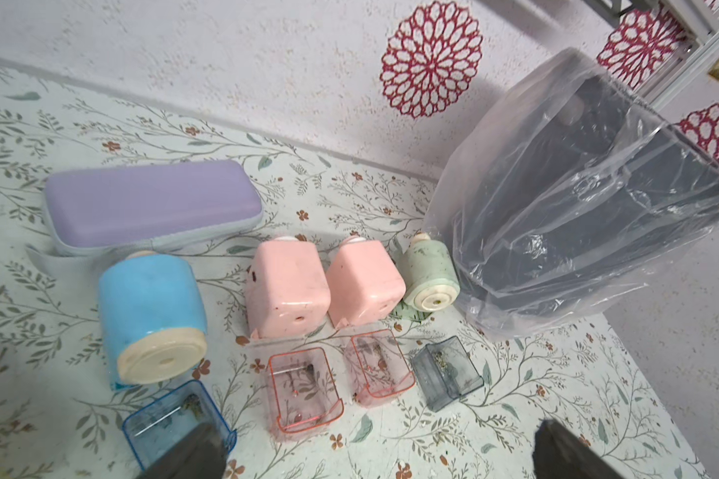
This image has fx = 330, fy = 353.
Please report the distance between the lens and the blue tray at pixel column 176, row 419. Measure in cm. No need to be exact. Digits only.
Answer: 24
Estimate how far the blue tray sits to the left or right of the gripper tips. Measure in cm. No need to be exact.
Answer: 15 left
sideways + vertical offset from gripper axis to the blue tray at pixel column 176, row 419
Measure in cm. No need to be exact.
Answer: 15 left and 12 down
